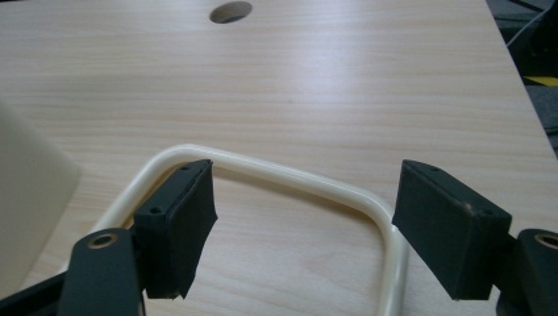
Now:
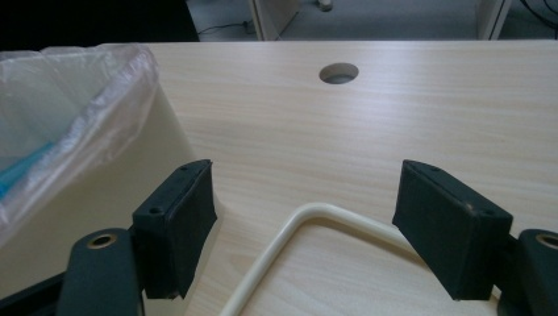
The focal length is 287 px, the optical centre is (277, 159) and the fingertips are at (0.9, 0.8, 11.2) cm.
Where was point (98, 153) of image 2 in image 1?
out of view
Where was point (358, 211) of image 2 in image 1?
[233, 149]
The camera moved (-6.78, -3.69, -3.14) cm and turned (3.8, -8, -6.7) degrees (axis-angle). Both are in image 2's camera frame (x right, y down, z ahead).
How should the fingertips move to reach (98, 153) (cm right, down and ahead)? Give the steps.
Match in image 1: out of view, so can't triangulate
Depth by eye ≈ 12.1 cm
Right of the camera ≈ -7.7 cm
Down from the camera ≈ -0.2 cm
Offset = (right, down, depth) - fingertips = (-7.7, -0.2, 12.1) - (0.9, 0.8, 11.2) = (-8.6, -1.0, 0.9) cm
Between the fingers? no
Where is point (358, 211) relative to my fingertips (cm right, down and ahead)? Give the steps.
Match in image 1: (233, 149)
Lens distortion: small
Without the rotation = (233, 149) rotated by (-3.8, 8, 6.7) degrees = (274, 165)
Disparity in x = 274 - 358 = -84 px
Pixels from centre = 274 - 277 = -3 px
Depth = (focal length * move right - pixels from centre * move ahead) / disparity = (287 * (-6.78) - (-3) * (-3.14)) / (-84) = (-1945.86 - 9.42) / (-84) = -1955.28 / (-84) = 23.3 cm
Right of the camera = (x - centre x) * depth / focal length = (358 - 277) * 23.3 / 287 = 6.6 cm
Down from the camera = (y - centre y) * depth / focal length = (211 - 159) * 23.3 / 287 = 4.2 cm
Offset = (right, down, depth) - fingertips = (6.6, 4.2, 23.3) - (0.9, 0.8, 11.2) = (5.7, 3.4, 12.1) cm
Between the fingers? no
